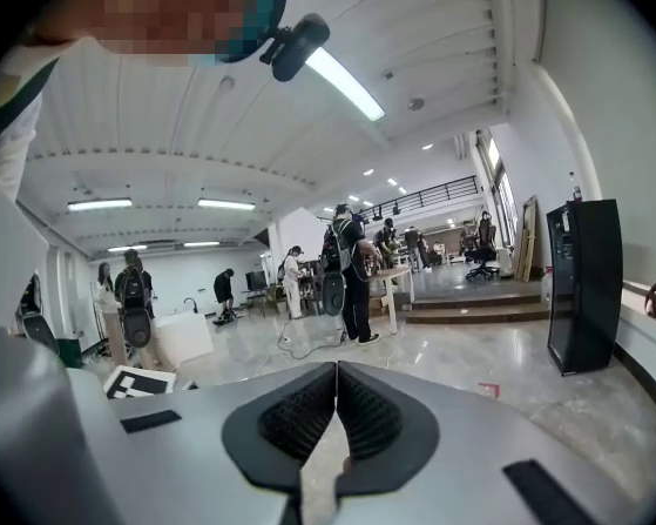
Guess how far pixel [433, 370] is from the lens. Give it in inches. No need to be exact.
~44 in
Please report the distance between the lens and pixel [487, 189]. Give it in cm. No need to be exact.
~472 cm
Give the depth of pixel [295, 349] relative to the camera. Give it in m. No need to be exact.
~2.08 m
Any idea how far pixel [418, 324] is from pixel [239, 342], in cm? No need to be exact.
~274 cm
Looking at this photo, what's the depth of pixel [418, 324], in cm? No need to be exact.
~206 cm
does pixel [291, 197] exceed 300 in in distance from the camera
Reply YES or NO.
NO
